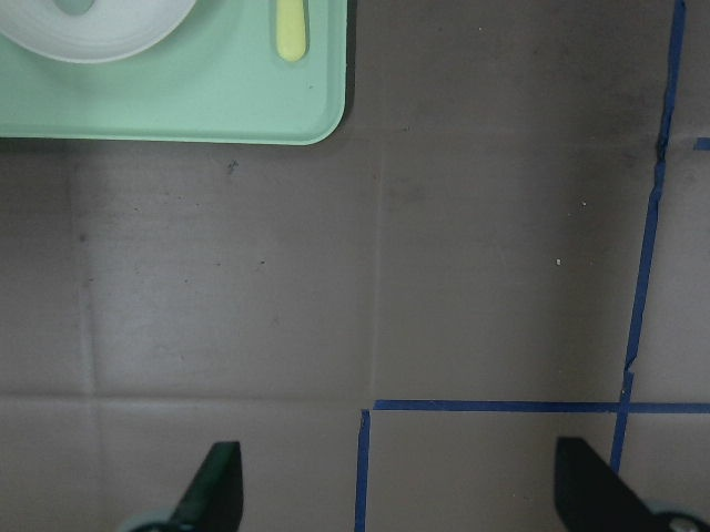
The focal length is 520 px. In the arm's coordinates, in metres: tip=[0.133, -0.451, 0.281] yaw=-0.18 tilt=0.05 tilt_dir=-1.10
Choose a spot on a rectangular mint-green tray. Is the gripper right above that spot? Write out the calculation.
Rectangular mint-green tray: at (213, 83)
Spot straight below the gripper: (363, 287)
Offset right in the image ≈ -0.114 m
Offset up in the image ≈ 0.168 m
Image right, in the arm's axes = (cos(yaw), sin(yaw)) = (cos(-0.18), sin(-0.18)) = (0.984, -0.179)
Image up, in the arm's axes = (-sin(yaw), cos(yaw)) = (0.179, 0.984)
Move = offset right × image right + offset up × image up = -0.114 × (0.984, -0.179) + 0.168 × (0.179, 0.984) = (-0.082, 0.186) m
Target = tip + move = (0.133, -0.451) + (-0.082, 0.186) = (0.051, -0.265) m
Length of the move = √((-0.082)² + 0.186²) = 0.203 m
Lined up (within 0.02 m)? 0.203 ≥ 0.02, so no
